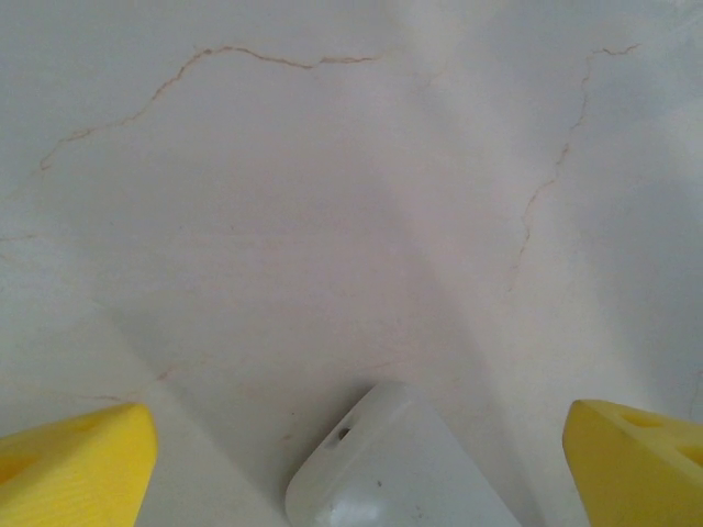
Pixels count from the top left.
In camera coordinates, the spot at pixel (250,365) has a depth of 13.3 cm.
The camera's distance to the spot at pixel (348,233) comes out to 15.8 cm.
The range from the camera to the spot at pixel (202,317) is 12.9 cm.
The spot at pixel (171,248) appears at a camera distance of 12.8 cm.
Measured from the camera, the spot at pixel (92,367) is 11.3 cm away.
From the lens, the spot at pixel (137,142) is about 12.8 cm away.
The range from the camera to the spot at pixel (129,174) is 12.6 cm.
